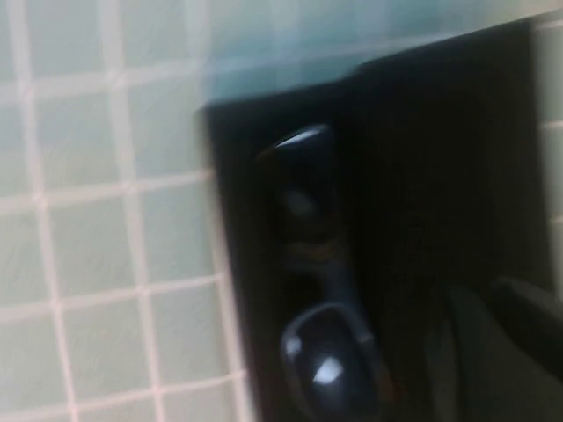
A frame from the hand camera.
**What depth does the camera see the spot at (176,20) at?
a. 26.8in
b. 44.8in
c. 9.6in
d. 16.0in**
c

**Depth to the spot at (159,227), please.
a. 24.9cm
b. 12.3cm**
a

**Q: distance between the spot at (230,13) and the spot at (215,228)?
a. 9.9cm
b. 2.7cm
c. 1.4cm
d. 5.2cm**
a

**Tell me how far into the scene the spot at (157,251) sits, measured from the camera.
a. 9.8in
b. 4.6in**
a

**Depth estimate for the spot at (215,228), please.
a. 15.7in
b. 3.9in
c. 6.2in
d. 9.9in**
d

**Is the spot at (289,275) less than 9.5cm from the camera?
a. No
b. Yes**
a

